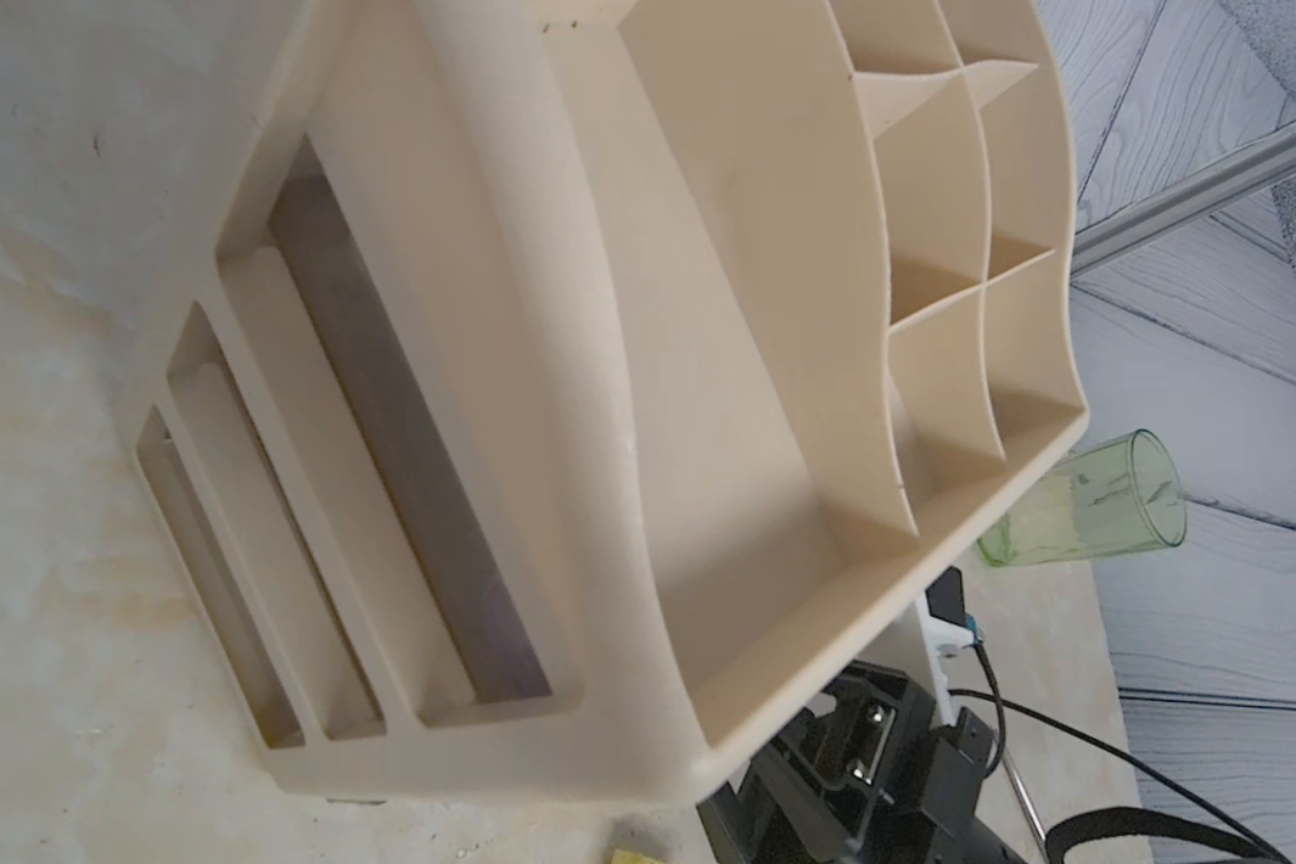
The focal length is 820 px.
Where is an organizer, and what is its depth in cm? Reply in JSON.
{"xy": [609, 363], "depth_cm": 11.6}
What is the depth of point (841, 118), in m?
0.172
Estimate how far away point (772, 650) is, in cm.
17.6
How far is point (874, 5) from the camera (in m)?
0.206
